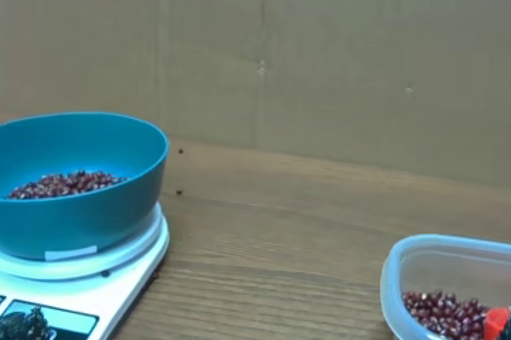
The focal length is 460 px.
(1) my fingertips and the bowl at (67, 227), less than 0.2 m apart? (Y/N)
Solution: N
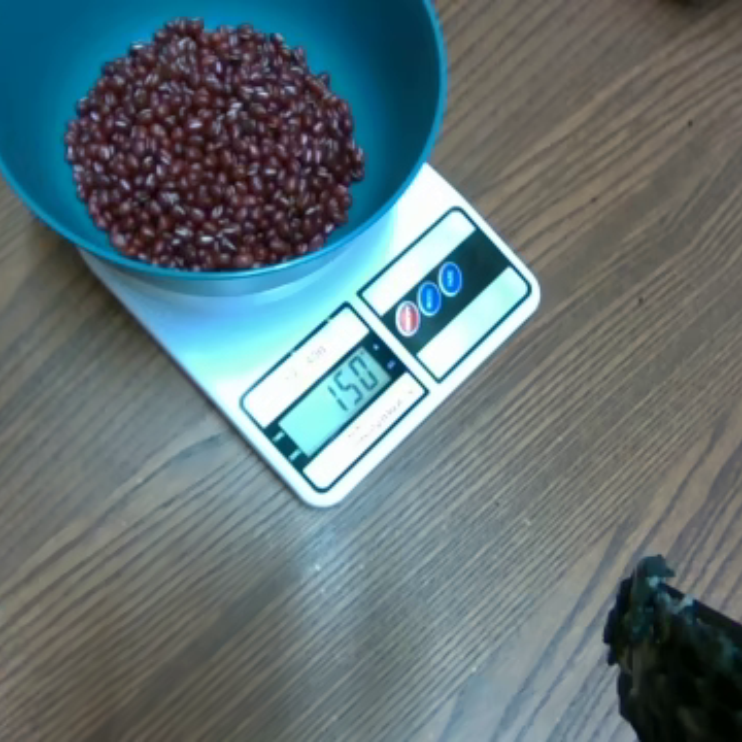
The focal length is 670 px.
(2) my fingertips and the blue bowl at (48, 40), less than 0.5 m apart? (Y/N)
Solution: Y
